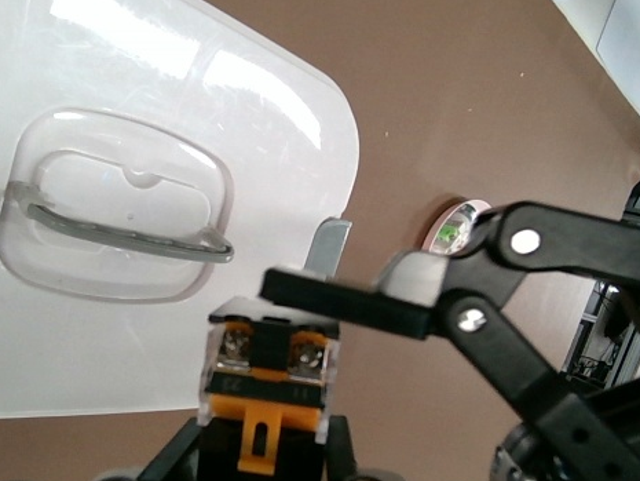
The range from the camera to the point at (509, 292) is 14.2 cm.
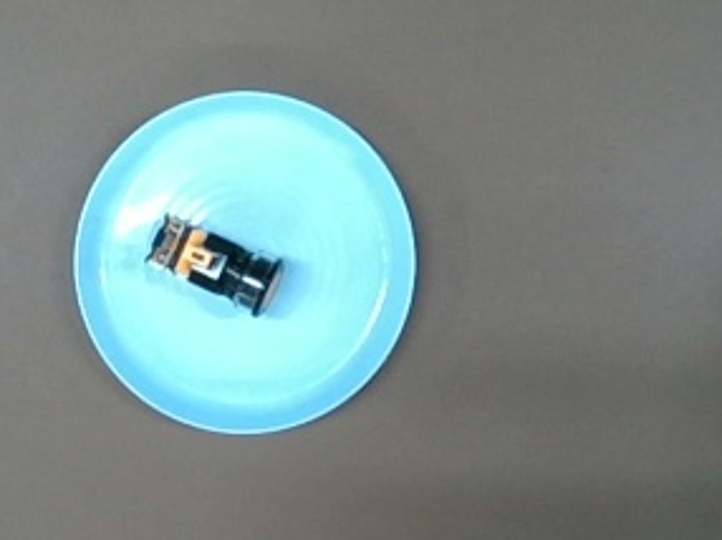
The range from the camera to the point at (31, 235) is 54.1 cm.
